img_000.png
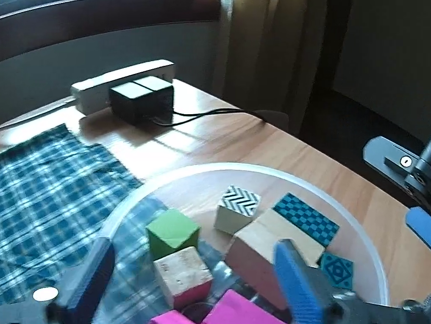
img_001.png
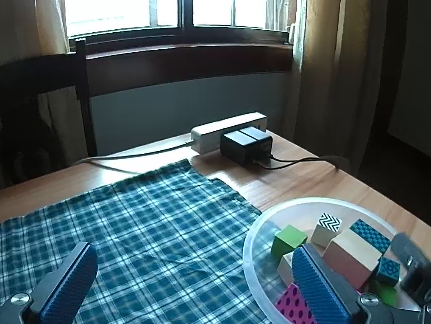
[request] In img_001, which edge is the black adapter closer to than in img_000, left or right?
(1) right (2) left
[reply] 1
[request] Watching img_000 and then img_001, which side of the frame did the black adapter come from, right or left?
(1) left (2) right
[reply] 1
